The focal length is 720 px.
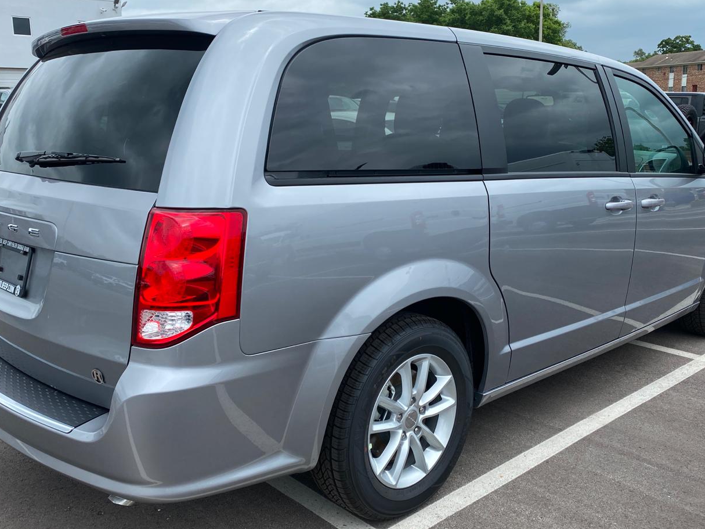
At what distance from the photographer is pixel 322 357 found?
235cm

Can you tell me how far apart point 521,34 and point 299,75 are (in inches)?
2708

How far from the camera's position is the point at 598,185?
346cm

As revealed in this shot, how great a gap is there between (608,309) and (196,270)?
2.38 meters

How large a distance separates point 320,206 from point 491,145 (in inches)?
39.2

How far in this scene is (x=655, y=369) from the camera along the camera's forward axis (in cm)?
442

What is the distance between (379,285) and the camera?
246 cm

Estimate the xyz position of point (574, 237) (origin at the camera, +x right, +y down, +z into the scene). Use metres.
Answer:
(1.02, -0.12, 3.29)

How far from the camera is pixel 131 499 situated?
2.21 meters

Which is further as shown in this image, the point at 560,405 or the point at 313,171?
the point at 560,405

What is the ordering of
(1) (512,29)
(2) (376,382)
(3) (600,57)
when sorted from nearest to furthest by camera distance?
(2) (376,382) → (3) (600,57) → (1) (512,29)

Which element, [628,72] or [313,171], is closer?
[313,171]

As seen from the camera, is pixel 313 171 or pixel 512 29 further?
pixel 512 29

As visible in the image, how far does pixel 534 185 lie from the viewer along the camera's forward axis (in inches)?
122

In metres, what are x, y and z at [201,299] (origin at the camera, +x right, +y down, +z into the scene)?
(-0.44, 0.10, 2.11)

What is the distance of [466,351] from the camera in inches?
119

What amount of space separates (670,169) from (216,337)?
121 inches

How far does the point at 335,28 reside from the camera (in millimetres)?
2541

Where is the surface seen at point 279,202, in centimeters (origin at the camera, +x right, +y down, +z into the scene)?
(-22, -19, 222)

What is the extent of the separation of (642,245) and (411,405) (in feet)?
5.91

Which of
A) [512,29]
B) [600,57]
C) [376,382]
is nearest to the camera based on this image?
[376,382]

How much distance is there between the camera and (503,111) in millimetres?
3049

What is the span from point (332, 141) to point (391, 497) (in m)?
1.33
